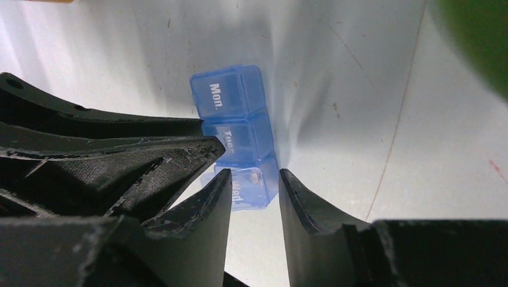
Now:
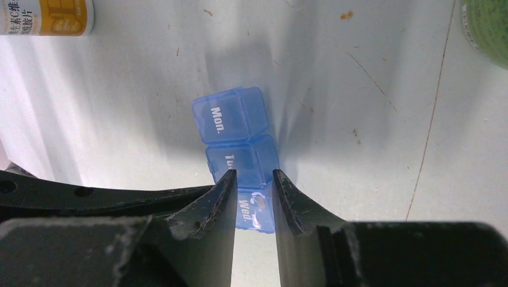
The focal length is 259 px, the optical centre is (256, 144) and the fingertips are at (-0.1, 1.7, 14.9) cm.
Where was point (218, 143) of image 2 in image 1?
[215, 119]
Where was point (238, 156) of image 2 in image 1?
[235, 132]
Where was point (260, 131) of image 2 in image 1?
[258, 109]
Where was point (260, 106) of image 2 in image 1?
[258, 85]
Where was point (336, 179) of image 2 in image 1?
[318, 151]
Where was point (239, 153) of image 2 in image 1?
[236, 129]
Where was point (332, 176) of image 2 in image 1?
[315, 148]
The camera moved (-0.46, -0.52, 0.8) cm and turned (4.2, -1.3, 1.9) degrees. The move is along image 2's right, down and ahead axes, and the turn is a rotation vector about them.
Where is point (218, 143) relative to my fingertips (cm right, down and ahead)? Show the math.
Match in image 1: (215, 119)
Lens distortion: small
Corrected for the turn = (215, 119) rotated by (-4.2, 1.3, -1.9) degrees = (221, 139)
Disparity in y = 139 - 143 = -4 px, too small to triangulate
Depth by eye ≈ 15.3 cm
Right of the camera = (x - centre x) × depth / focal length = (218 - 256) × 15.3 / 259 = -2.2 cm
Down from the camera = (y - centre y) × depth / focal length = (143 - 144) × 15.3 / 259 = -0.1 cm
From the fingertips = (right, down, depth) - fingertips = (-2.2, -0.1, 15.3) - (-0.1, 1.7, 14.9) = (-2.1, -1.8, 0.4) cm
Between the fingers? no
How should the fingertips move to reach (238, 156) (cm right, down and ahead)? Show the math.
Match in image 1: (235, 132)
Lens distortion: small
Corrected for the turn = (235, 132) rotated by (-4.2, 1.3, -1.9) degrees = (241, 152)
Disparity in y = 152 - 156 = -4 px, too small to triangulate
Depth by eye ≈ 14.8 cm
Right of the camera = (x - centre x) × depth / focal length = (238 - 256) × 14.8 / 259 = -1.0 cm
Down from the camera = (y - centre y) × depth / focal length = (156 - 144) × 14.8 / 259 = 0.7 cm
From the fingertips = (right, down, depth) - fingertips = (-1.0, 0.7, 14.8) - (-0.1, 1.7, 14.9) = (-0.9, -1.0, -0.1) cm
Between the fingers? maybe
